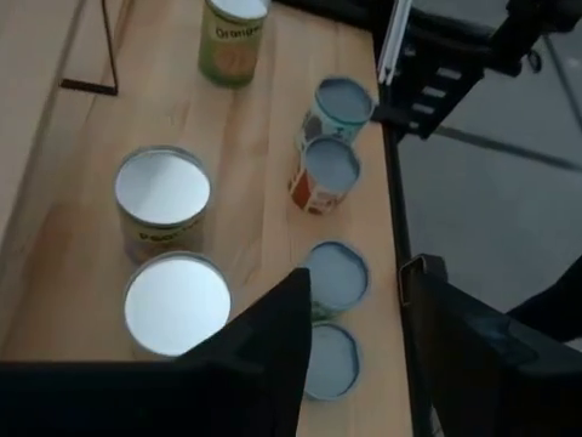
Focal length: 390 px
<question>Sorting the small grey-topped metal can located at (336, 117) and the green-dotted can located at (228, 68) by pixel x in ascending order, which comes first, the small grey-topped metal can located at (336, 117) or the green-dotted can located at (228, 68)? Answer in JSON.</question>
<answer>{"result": "the green-dotted can"}</answer>
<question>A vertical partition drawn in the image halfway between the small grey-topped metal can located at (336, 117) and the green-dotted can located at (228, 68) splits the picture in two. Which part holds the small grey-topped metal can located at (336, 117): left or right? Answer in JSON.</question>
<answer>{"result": "right"}</answer>
